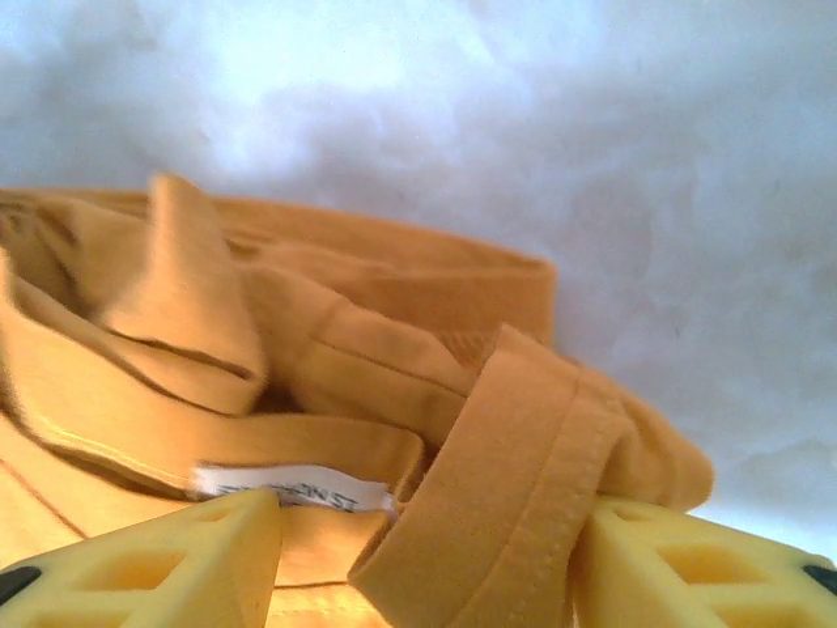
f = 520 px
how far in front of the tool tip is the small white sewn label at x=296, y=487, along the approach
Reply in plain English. The small white sewn label at x=296, y=487: 0.6 centimeters.
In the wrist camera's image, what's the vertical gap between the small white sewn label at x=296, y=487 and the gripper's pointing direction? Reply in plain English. Jog 0.1 centimeters up.
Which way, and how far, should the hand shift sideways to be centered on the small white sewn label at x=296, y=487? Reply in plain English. 2.4 centimeters to the left, more or less.
